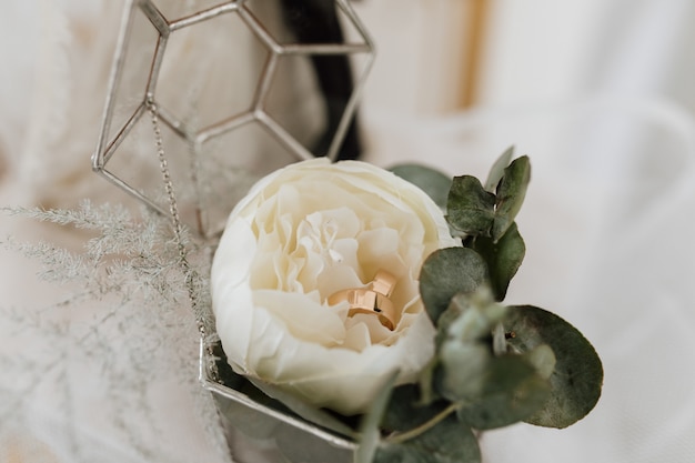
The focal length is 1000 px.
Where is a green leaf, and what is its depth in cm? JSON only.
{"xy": [567, 368], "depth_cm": 31.1}
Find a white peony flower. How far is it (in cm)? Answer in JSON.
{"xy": [318, 263], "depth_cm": 31.0}
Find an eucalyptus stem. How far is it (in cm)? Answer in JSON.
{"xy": [424, 425], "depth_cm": 28.6}
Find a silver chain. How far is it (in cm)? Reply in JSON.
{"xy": [178, 234], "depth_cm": 33.5}
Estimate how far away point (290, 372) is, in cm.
29.5
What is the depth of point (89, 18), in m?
0.44
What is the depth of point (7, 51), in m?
0.47
